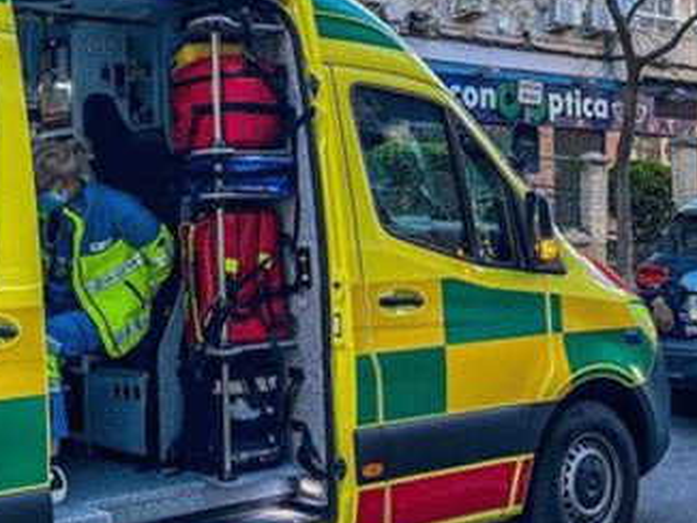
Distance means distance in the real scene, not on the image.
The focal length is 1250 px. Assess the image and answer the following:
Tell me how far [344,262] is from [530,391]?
112cm

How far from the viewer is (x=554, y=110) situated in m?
24.4

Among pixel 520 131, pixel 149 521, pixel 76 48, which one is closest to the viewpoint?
pixel 149 521

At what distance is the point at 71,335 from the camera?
4672mm

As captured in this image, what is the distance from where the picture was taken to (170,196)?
16.2ft

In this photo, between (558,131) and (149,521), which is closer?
(149,521)

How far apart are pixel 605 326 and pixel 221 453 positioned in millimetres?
1878

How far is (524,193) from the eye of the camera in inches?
208

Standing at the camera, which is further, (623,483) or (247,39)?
(623,483)

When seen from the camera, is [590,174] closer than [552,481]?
No

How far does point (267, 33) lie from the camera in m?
4.69

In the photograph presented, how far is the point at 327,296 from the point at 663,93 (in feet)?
82.3

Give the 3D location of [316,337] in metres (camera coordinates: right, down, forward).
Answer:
(-0.12, 0.28, 4.59)

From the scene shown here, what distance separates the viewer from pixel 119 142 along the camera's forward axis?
522cm

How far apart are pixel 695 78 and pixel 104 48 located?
25.3 meters

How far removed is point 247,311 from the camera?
183 inches

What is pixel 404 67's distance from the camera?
496cm

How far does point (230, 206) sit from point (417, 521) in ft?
4.48

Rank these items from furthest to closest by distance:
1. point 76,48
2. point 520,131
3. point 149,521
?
1. point 520,131
2. point 76,48
3. point 149,521

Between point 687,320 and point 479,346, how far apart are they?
394 cm

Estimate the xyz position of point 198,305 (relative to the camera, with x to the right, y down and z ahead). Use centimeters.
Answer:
(-57, 17, 471)

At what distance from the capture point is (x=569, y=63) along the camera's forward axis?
85.2ft

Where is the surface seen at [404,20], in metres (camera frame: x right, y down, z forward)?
(0.98, -4.30, 22.55)
